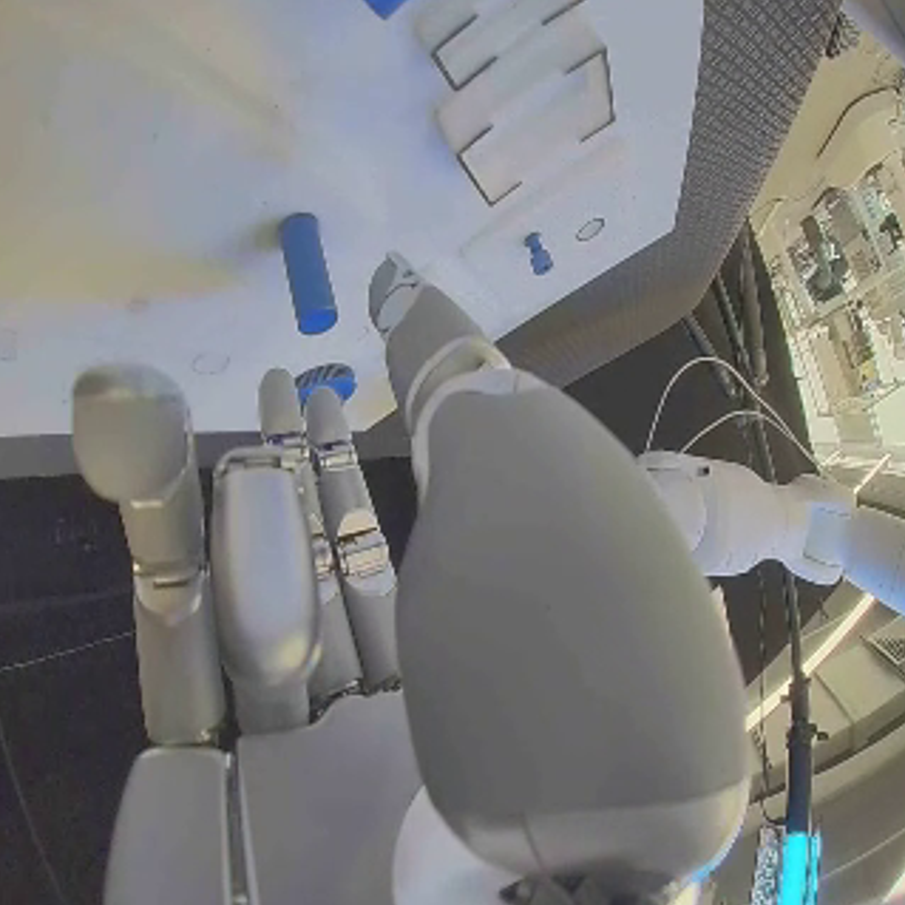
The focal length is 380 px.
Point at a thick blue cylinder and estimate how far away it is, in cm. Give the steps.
Pixel: (313, 299)
Endpoints: (295, 214), (320, 333)
Apparent size = √((320 − 295)² + (333 − 214)²) = 122 px
True size ≈ 4.3 cm
Distance = focal length × true size / apparent size = 380 × 4.3 / 122 = 13.4 cm
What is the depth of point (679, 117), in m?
0.161
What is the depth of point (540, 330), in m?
0.402
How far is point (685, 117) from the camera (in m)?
0.161
